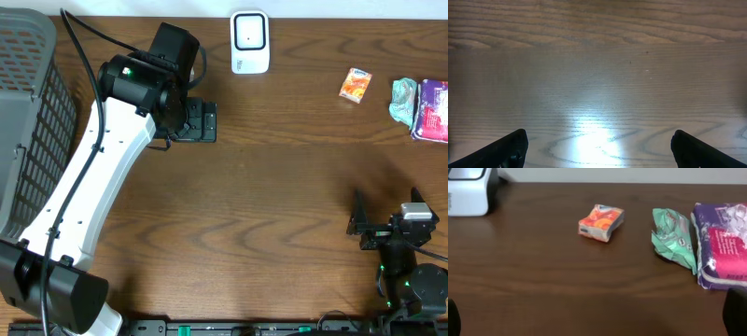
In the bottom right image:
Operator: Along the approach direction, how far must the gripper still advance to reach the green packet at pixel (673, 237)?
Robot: 24.7 centimetres
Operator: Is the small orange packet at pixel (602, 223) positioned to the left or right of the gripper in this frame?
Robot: Right
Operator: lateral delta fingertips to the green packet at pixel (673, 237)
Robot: Right by 12.1 centimetres
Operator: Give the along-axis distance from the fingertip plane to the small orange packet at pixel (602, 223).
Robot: 29.6 centimetres
